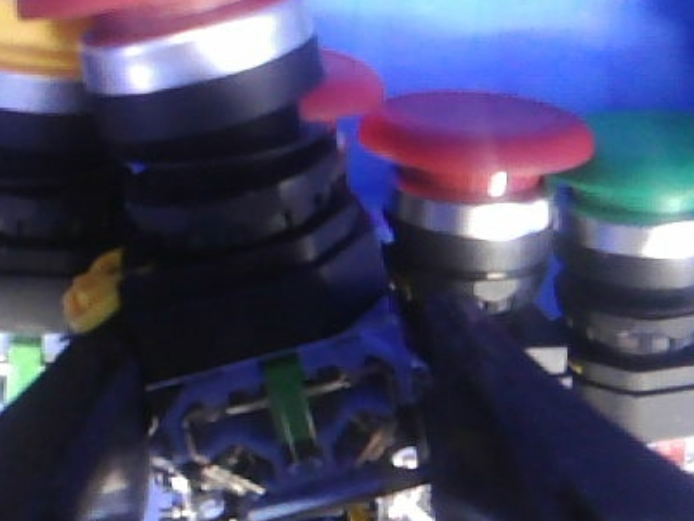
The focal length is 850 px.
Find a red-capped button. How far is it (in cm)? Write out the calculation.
Position in the image: (464, 146)
Edge pixels: (365, 145), (592, 145)
Apparent span = 592 - 365 = 227 px
True span ~ 3.5 cm
Depth = focal length * true span / apparent span = 850 * 3.5 / 227 = 13.1 cm
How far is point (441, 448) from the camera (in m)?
0.102
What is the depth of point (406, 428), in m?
0.105
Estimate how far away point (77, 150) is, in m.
0.120
